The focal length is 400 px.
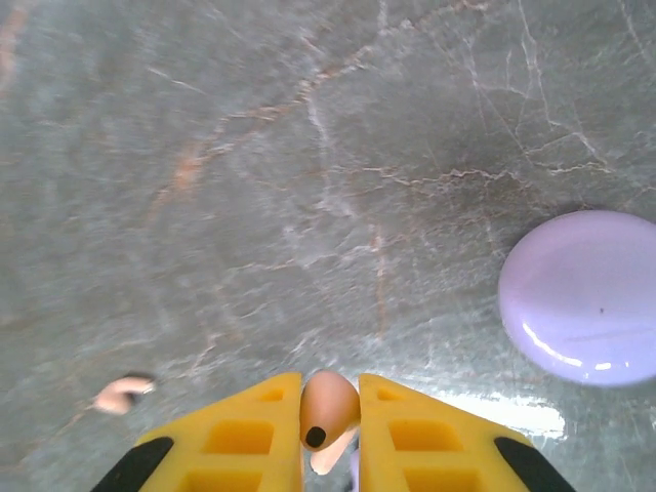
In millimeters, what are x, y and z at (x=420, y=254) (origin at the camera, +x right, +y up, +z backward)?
(31, -4, -139)

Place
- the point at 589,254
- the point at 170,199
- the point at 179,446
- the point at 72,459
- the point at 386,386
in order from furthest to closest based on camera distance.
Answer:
the point at 72,459 → the point at 170,199 → the point at 589,254 → the point at 386,386 → the point at 179,446

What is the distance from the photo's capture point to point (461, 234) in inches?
5.23

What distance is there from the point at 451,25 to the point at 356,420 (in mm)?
115

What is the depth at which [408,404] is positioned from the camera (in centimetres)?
7.4

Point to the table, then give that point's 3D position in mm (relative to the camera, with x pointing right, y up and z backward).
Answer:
[309, 154], at (-8, 32, -146)

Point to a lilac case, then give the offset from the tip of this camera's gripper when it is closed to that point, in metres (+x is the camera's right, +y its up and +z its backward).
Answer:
[583, 297], offset (0.067, 0.020, -0.013)

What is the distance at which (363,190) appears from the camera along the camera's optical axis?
0.142 m

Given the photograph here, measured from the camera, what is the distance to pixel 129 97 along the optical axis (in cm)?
16.8

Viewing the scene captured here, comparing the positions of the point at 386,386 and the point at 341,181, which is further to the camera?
the point at 341,181

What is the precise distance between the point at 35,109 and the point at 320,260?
15.7 centimetres

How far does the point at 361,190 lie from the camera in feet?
0.465

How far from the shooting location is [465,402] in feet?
0.471

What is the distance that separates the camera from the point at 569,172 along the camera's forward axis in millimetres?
119

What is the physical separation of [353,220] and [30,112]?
0.167 metres

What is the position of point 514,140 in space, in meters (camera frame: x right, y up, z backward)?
(0.056, 0.031, -0.122)

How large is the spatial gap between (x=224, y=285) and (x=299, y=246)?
0.040 m

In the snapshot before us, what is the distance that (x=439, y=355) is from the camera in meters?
0.144

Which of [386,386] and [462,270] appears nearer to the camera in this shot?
[386,386]
